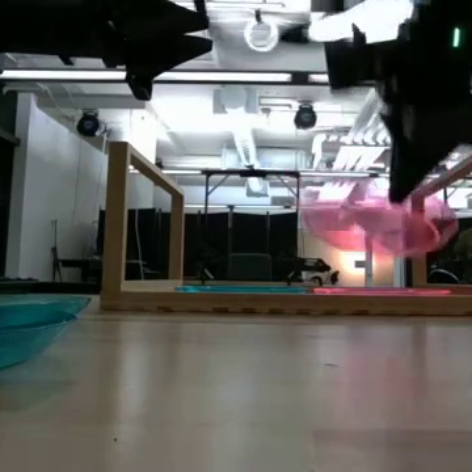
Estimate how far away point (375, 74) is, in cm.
29.0
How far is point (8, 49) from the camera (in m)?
0.408
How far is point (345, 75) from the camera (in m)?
0.292
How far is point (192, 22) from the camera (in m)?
0.393
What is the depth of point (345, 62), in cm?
28.8
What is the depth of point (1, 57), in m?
0.417
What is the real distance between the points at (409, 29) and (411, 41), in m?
0.010
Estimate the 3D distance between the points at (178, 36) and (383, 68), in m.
0.242
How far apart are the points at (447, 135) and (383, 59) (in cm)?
7.6
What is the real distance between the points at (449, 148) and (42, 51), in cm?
38.4
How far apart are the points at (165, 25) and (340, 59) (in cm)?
18.3
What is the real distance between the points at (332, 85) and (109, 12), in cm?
21.9
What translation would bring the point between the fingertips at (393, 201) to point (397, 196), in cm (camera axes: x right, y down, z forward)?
0.1, -0.4, -0.9
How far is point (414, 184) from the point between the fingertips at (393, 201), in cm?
2.7
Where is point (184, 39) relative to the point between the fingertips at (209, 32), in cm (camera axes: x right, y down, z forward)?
-2.8, 0.1, 1.5
